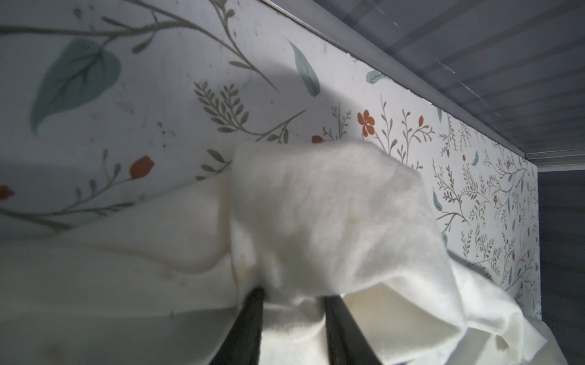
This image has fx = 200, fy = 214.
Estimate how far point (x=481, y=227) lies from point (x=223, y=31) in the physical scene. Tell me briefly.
Approximately 352 mm.

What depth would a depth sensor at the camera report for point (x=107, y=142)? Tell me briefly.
Around 73 mm.

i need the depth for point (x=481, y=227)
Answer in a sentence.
The camera is 270 mm from point (x=481, y=227).

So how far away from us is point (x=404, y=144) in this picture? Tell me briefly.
Close to 176 mm.

